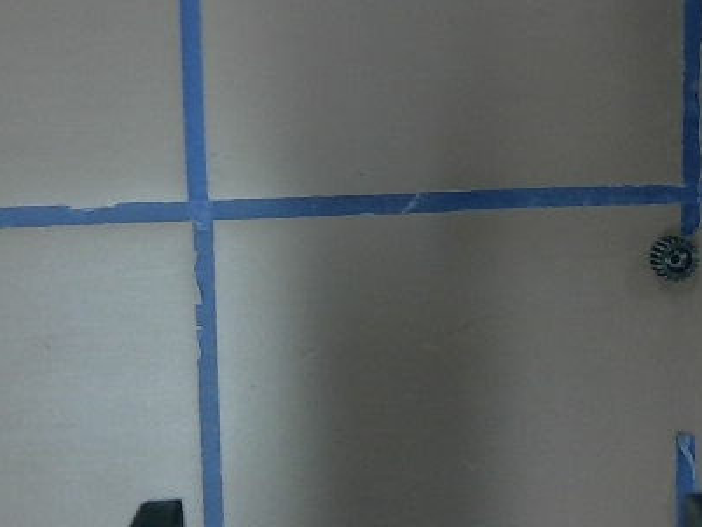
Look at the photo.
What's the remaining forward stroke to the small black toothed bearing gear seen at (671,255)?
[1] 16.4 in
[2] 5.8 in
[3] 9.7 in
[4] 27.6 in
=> 3
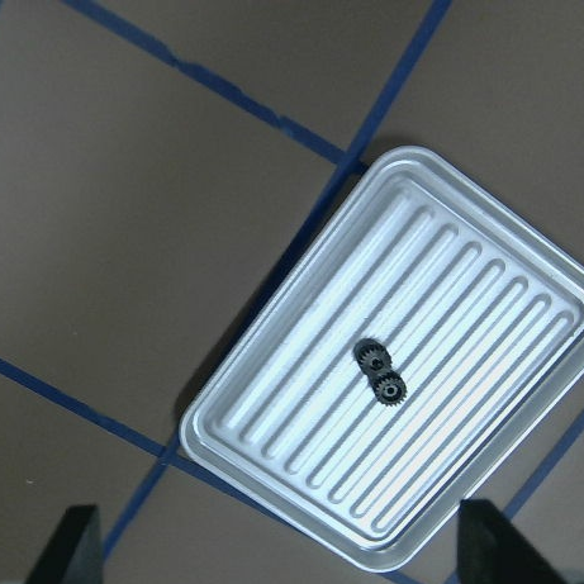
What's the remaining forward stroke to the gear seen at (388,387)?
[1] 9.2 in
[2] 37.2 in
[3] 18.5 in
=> 1
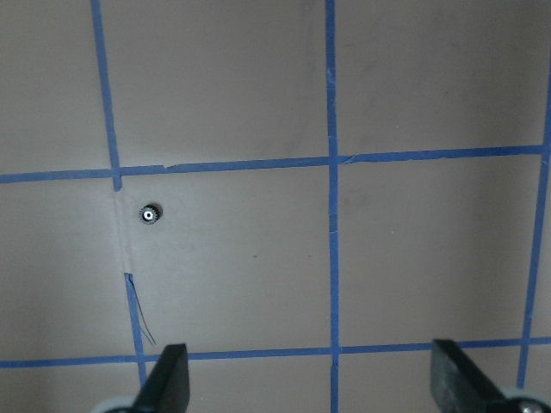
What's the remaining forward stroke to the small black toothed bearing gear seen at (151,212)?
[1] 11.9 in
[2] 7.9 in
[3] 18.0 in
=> 1
